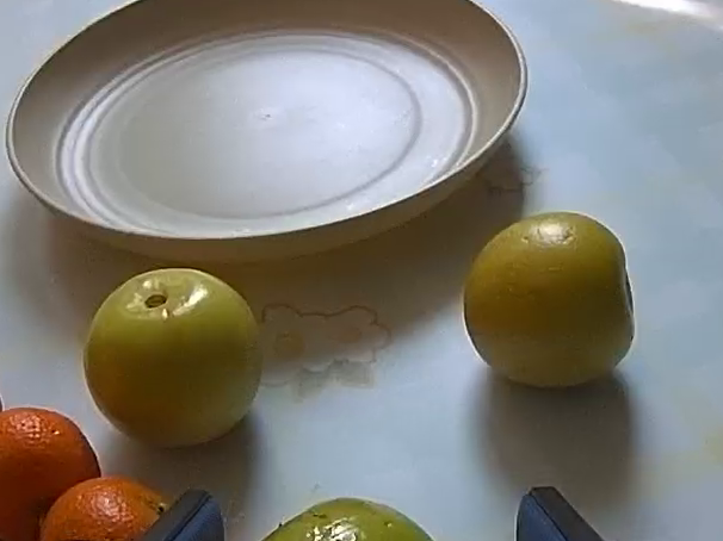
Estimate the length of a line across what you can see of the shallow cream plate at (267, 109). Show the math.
True size ≈ 19.4 cm
Edges: (8, 143), (526, 82)
Size in the image = √((526 − 8)² + (143 − 82)²) = 522 px
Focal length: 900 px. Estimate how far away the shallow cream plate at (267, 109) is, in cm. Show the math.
Distance from the camera = focal length × true size ÷ size in the image = 900 × 19.4 ÷ 522 = 33.4 cm
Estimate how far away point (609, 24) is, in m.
0.404
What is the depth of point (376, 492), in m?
0.229
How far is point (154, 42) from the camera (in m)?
0.384
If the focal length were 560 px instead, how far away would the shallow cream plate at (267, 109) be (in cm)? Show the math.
Distance from the camera = focal length × true size ÷ size in the image = 560 × 19.4 ÷ 522 = 20.8 cm
